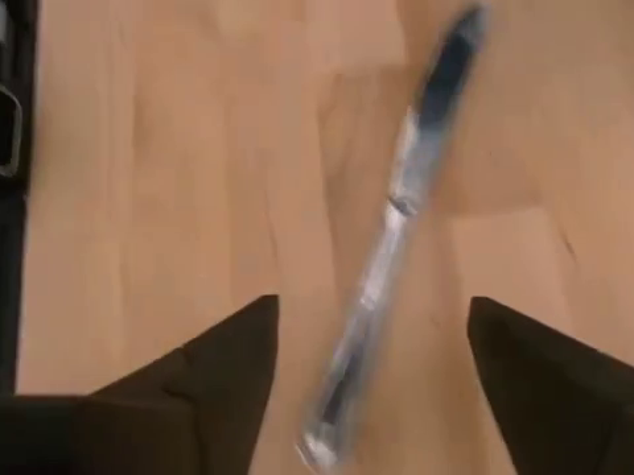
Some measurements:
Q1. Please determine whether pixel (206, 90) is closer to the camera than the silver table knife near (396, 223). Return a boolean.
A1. false

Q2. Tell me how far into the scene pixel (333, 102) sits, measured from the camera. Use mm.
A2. 199mm

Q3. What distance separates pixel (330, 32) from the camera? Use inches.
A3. 8.2in

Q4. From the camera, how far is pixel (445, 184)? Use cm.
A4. 18.2cm

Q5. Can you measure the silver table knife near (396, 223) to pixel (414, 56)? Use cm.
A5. 8.1cm

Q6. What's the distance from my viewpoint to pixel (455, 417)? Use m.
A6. 0.161m

